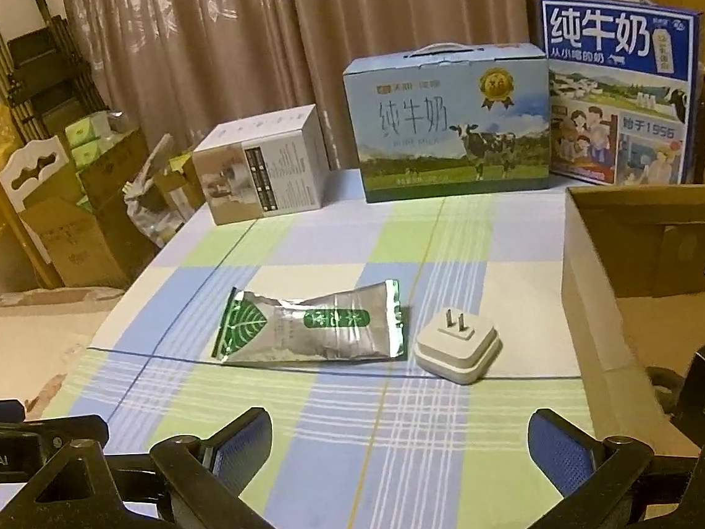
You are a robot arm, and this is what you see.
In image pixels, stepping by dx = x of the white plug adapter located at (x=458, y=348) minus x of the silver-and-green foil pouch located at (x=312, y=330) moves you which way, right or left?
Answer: right
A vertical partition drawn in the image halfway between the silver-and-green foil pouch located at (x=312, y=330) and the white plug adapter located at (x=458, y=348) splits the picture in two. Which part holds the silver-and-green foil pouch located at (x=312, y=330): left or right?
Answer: left
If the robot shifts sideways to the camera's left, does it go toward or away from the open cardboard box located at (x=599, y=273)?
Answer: away from
